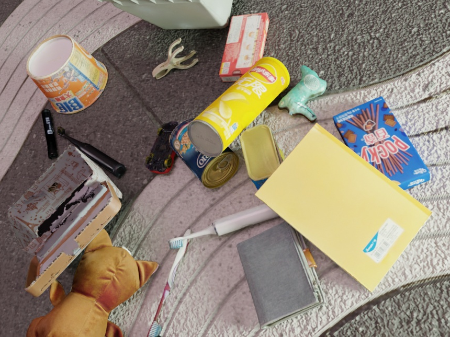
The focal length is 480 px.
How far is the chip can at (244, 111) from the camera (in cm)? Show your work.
Edge pixels: (281, 62), (195, 148)
Physical span across the view ≈ 20.4 cm
Span in the image = √((281 − 195)² + (148 − 62)²) = 122 px
Distance from the camera = focal length × physical span ÷ span in the image = 480 × 20.4 ÷ 122 = 80.3 cm
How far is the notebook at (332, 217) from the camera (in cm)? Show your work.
Edge pixels: (286, 157), (401, 253)
Physical span across the view ≈ 21.3 cm
Span in the image = √((401 − 286)² + (253 − 157)²) = 150 px
Distance from the camera = focal length × physical span ÷ span in the image = 480 × 21.3 ÷ 150 = 68.2 cm
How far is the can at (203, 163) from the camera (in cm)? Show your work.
Edge pixels: (176, 126), (229, 179)
Physical span across the view ≈ 13.0 cm
Span in the image = √((229 − 176)² + (179 − 126)²) = 75 px
Distance from the camera = focal length × physical span ÷ span in the image = 480 × 13.0 ÷ 75 = 83.2 cm
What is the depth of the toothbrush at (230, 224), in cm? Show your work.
Edge pixels: (169, 244), (272, 210)
Physical span across the view ≈ 17.2 cm
Span in the image = √((272 − 169)² + (244 − 210)²) = 108 px
Distance from the camera = focal length × physical span ÷ span in the image = 480 × 17.2 ÷ 108 = 76.4 cm
